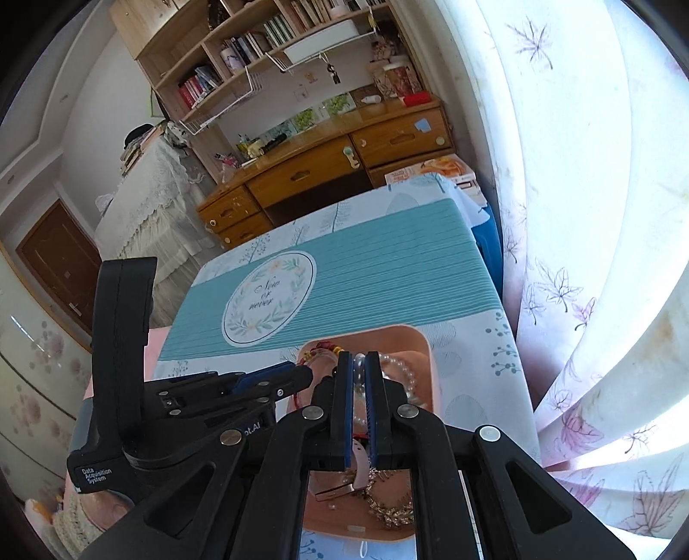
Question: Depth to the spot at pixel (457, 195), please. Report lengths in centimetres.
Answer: 43.9 centimetres or so.

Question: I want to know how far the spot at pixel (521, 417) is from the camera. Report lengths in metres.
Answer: Roughly 0.167 metres from the viewpoint.

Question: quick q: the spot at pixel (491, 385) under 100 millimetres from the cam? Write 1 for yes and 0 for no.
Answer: 0

